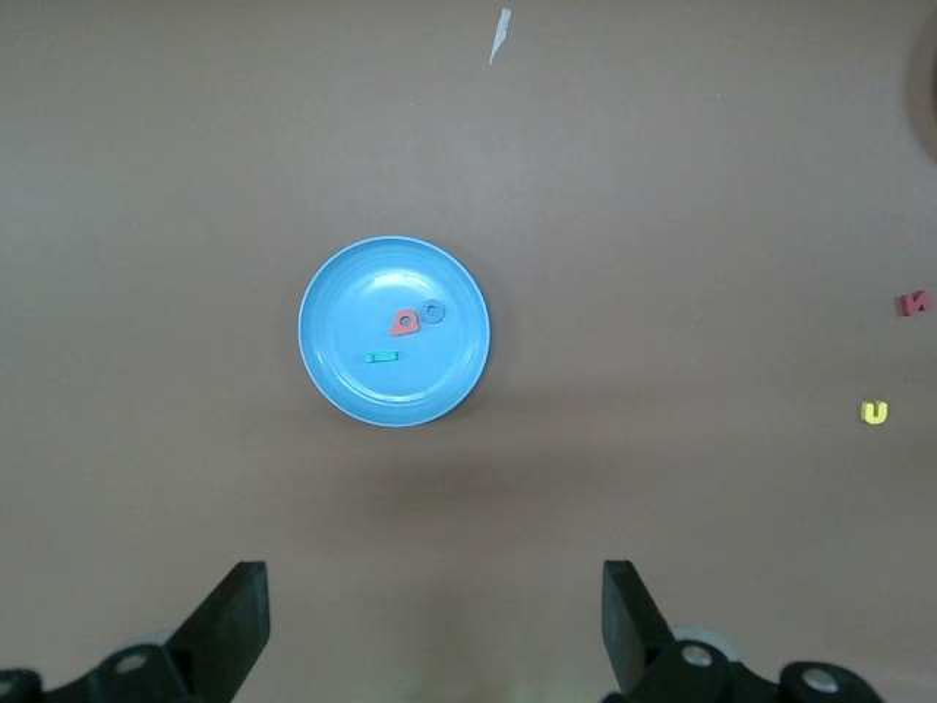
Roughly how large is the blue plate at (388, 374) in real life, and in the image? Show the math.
Actual size ≈ 19.7 cm
Opposite edges: (299, 330), (489, 330)
Apparent size = 489 - 299 = 190 px
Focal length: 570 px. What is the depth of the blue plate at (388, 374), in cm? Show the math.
Depth = focal length * actual size / apparent size = 570 * 19.7 / 190 = 59.1 cm
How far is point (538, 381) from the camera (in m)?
0.617
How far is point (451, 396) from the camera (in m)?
0.598
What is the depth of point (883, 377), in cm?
61.2
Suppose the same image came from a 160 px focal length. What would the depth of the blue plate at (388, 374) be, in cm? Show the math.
Depth = focal length * actual size / apparent size = 160 * 19.7 / 190 = 16.6 cm
